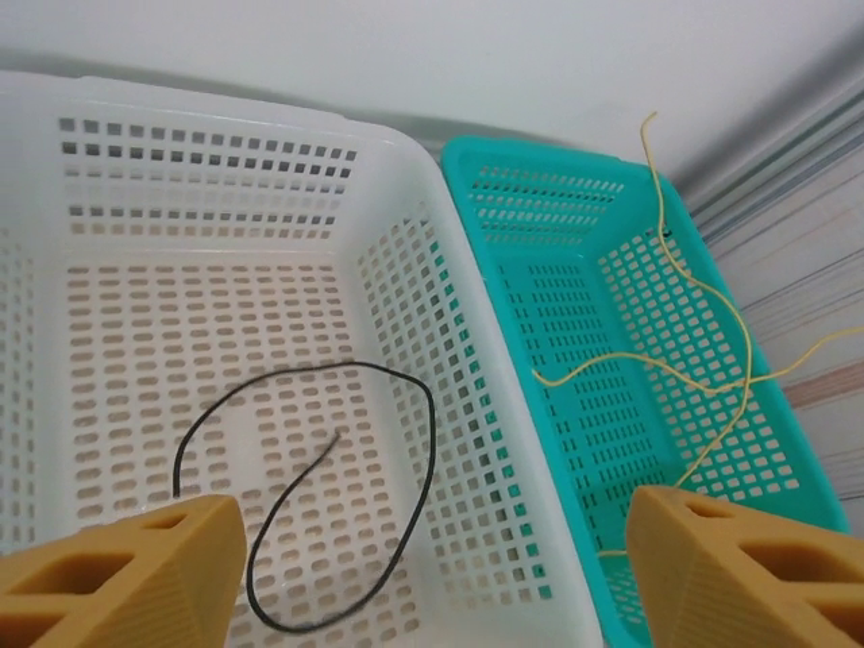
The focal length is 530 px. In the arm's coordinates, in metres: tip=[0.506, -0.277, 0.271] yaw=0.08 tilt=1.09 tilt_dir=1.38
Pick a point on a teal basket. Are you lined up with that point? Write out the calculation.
Teal basket: at (559, 222)
Going straight down, the gripper lands at: (217, 602)
Error right in the image ≈ 0.234 m
Error up in the image ≈ 0.326 m
Image right, in the arm's axes = (cos(yaw), sin(yaw)) = (cos(0.08), sin(0.08)) = (0.997, 0.080)
Image up, in the arm's axes = (-sin(yaw), cos(yaw)) = (-0.080, 0.997)
Move = error right × image right + error up × image up = 0.234 × (0.997, 0.080) + 0.326 × (-0.080, 0.997) = (0.207, 0.344) m
Goal = tip + move = (0.506, -0.277) + (0.207, 0.344) = (0.713, 0.067) m
Length of the move = √(0.207² + 0.344²) = 0.401 m
Lined up (within 0.02 m)? 0.401 ≥ 0.02, so no
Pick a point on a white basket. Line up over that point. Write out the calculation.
White basket: at (199, 242)
Going straight down, the gripper lands at: (217, 602)
Error right in the image ≈ -0.059 m
Error up in the image ≈ 0.209 m
Image right, in the arm's axes = (cos(yaw), sin(yaw)) = (cos(0.08), sin(0.08)) = (0.997, 0.080)
Image up, in the arm's axes = (-sin(yaw), cos(yaw)) = (-0.080, 0.997)
Move = error right × image right + error up × image up = -0.059 × (0.997, 0.080) + 0.209 × (-0.080, 0.997) = (-0.076, 0.204) m
Goal = tip + move = (0.506, -0.277) + (-0.076, 0.204) = (0.430, -0.073) m
Length of the move = √((-0.076)² + 0.204²) = 0.218 m
Lined up before moving (within 0.02 m)? 0.218 ≥ 0.02, so no
